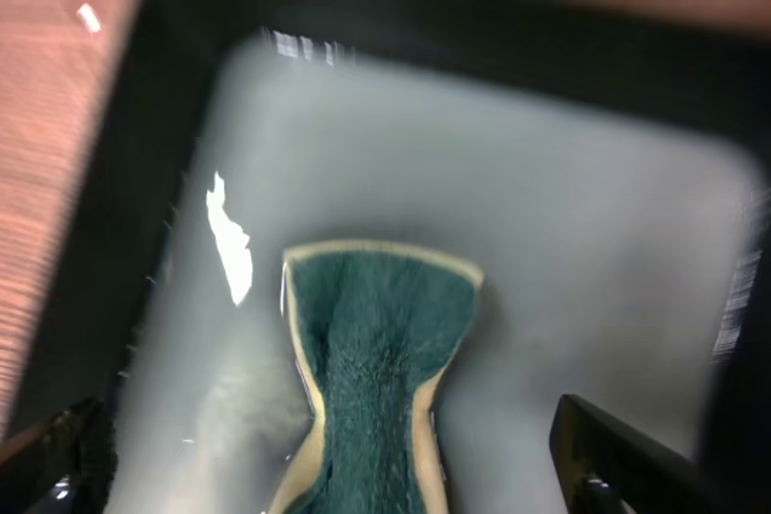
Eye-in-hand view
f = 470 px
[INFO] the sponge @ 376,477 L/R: Right
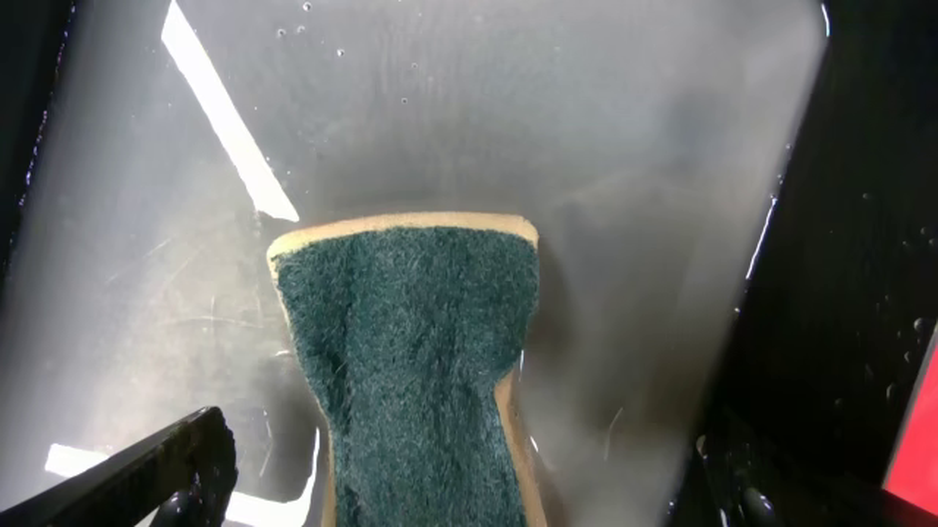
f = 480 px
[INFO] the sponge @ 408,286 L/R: Left
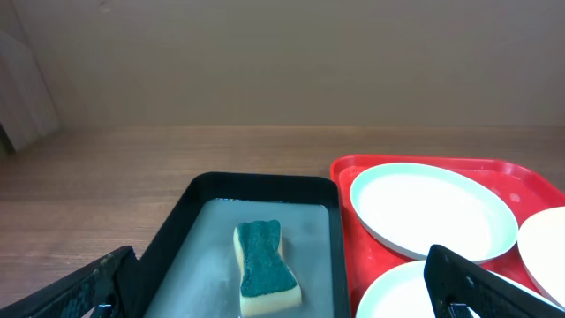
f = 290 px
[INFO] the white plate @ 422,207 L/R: Right
